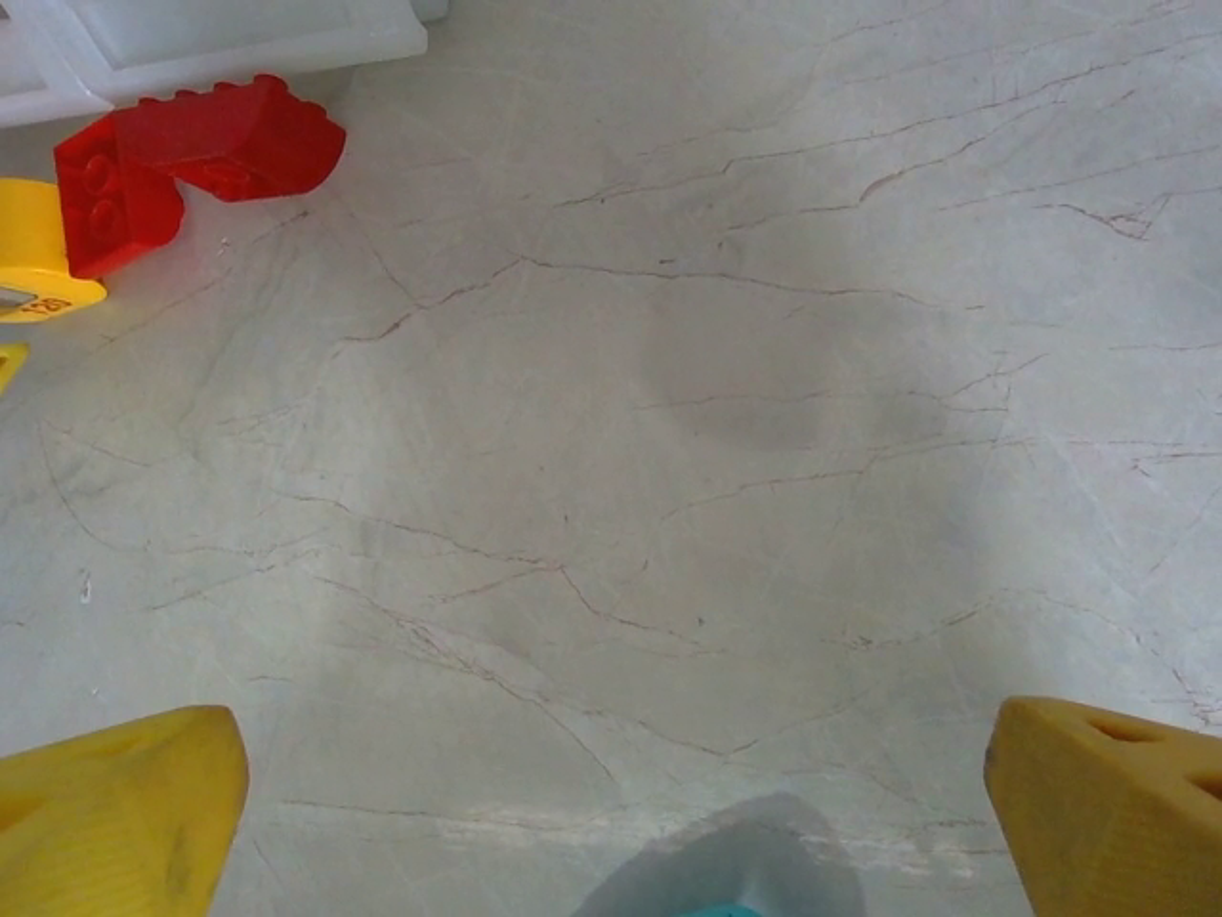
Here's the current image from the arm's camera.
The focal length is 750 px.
From one end to the other, the red lego at (x=249, y=142) is roughly 5.8 cm.
